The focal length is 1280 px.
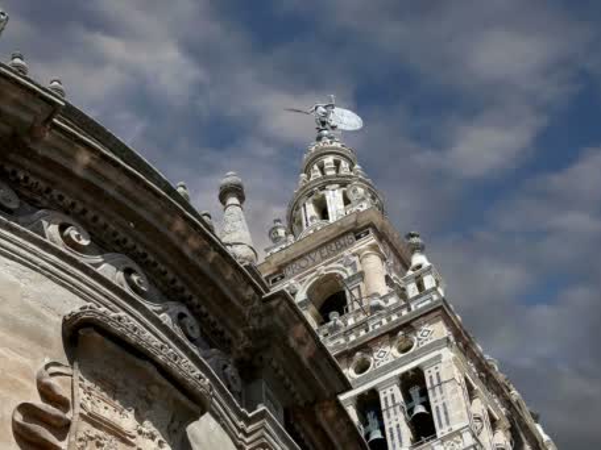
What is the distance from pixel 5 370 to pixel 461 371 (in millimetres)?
29381

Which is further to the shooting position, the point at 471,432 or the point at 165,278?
the point at 471,432

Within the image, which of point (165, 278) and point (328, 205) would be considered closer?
point (165, 278)

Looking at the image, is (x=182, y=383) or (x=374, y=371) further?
(x=374, y=371)

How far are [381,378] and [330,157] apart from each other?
1850cm

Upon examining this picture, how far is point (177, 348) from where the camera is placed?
12.5 metres

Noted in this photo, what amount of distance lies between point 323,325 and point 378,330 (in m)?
2.94

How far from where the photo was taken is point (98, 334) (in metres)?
11.4

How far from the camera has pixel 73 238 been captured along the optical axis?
40.1 feet

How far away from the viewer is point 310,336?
14073mm

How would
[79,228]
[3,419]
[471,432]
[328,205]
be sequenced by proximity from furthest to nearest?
[328,205], [471,432], [79,228], [3,419]

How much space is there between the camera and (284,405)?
1421 centimetres

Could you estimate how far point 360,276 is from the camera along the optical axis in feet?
149

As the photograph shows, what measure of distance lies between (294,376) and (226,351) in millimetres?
940

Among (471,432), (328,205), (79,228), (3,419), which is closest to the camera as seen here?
(3,419)

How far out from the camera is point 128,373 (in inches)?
452

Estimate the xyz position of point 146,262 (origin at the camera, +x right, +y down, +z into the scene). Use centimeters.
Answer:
(-157, 38, 1315)

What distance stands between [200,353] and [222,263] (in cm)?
104

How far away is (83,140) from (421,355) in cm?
2758

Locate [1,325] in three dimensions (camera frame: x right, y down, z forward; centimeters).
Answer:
(-249, 84, 1078)

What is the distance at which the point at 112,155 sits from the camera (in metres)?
12.8

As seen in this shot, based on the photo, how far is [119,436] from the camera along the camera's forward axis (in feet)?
35.7

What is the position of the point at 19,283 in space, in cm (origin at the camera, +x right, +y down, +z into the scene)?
(-246, 51, 1127)
